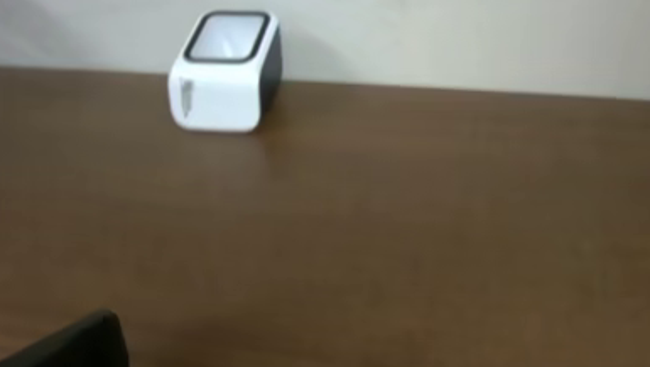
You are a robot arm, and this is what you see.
Which is the far one, the spot at pixel x=0, y=87 or the spot at pixel x=507, y=48?
Answer: the spot at pixel x=0, y=87
closer one? the spot at pixel x=281, y=337 / the spot at pixel x=546, y=144
Answer: the spot at pixel x=281, y=337
Can you tell me whether the spot at pixel x=113, y=129 or the spot at pixel x=210, y=171 is closer to the camera?
Answer: the spot at pixel x=210, y=171
What's the camera's distance to the spot at pixel x=620, y=105? A rough figure will do.
Answer: 55 cm
Next, the distance between the spot at pixel x=620, y=105 and the spot at pixel x=507, y=48. A rough figure will do.
Answer: 14 cm
